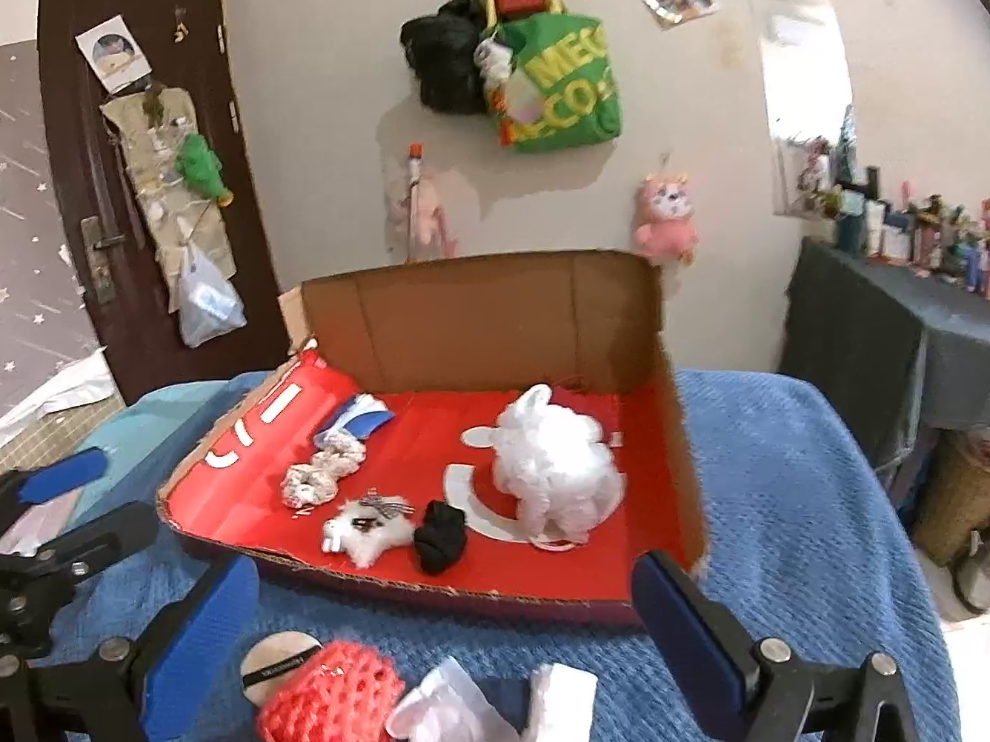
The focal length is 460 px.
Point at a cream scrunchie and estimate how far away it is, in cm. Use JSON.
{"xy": [324, 473], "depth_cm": 35.5}
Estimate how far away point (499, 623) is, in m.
0.238
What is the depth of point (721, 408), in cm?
37.2
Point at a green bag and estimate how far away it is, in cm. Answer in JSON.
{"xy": [553, 88], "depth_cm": 86.2}
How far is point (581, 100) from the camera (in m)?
0.865
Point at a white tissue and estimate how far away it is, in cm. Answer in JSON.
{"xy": [450, 732], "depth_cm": 17.9}
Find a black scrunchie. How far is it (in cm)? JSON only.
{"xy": [440, 536], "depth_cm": 26.5}
